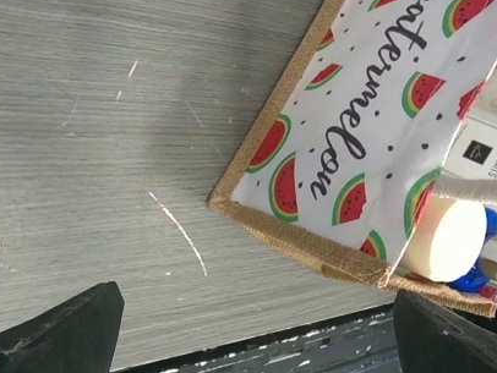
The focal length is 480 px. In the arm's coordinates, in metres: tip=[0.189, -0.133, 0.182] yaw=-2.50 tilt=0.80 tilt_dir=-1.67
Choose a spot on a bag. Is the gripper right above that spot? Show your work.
Bag: at (416, 22)
Going straight down, the gripper lands at: (90, 189)
Gap right in the image ≈ 0.166 m
Gap up in the image ≈ 0.096 m
Image right, in the arm's axes = (cos(yaw), sin(yaw)) = (cos(-2.50), sin(-2.50)) = (-0.801, -0.598)
Image up, in the arm's axes = (-sin(yaw), cos(yaw)) = (0.598, -0.801)
Move = gap right * image right + gap up * image up = 0.166 * (-0.801, -0.598) + 0.096 * (0.598, -0.801) = (-0.076, -0.176) m
Goal = tip + move = (0.189, -0.133) + (-0.076, -0.176) = (0.113, -0.309) m
Distance to move = sqrt((-0.076)^2 + (-0.176)^2) = 0.192 m
Lined up (within 0.02 m)? 0.192 >= 0.02, so no
